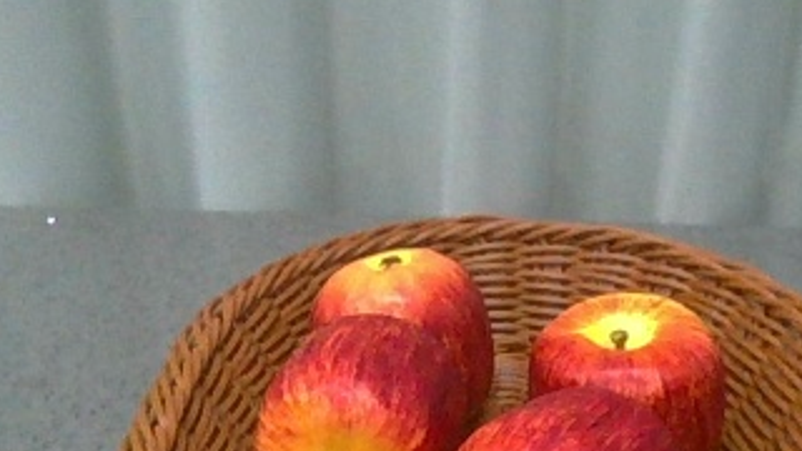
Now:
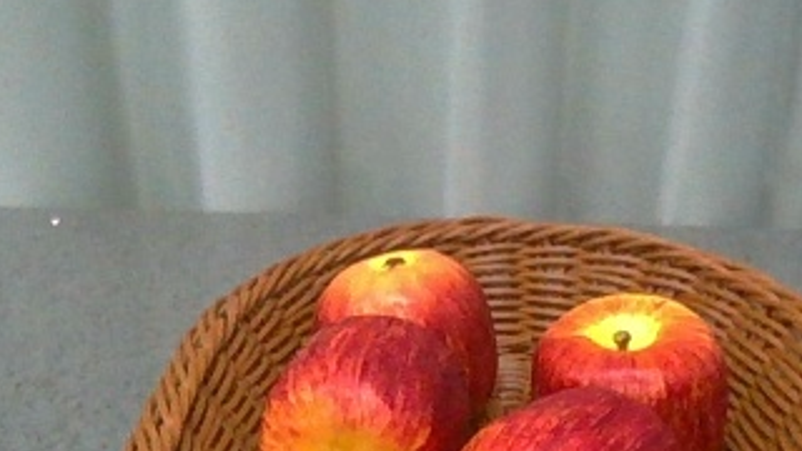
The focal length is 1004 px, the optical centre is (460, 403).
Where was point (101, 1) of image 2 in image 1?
out of view
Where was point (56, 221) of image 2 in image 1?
[52, 220]
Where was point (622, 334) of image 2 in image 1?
[620, 333]
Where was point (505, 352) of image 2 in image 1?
[501, 351]
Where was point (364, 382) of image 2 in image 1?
[360, 381]
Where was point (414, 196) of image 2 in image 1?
[411, 195]
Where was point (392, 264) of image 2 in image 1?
[388, 263]
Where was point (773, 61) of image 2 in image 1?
[770, 59]
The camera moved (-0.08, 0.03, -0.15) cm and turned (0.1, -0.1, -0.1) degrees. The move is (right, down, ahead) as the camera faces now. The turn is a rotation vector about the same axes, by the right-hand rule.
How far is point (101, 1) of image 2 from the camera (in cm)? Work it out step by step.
In image 1: out of view, so can't triangulate
Depth ≈ 64.2 cm
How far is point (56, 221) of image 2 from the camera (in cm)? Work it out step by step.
In image 1: (52, 220)
Lens distortion: small
Corrected for the turn = (52, 220) rotated by (-0.1, 0.1, 0.1) degrees = (54, 221)
Parallax in x = 54 - 56 = -2 px, too small to triangulate
Depth ≈ 64.0 cm
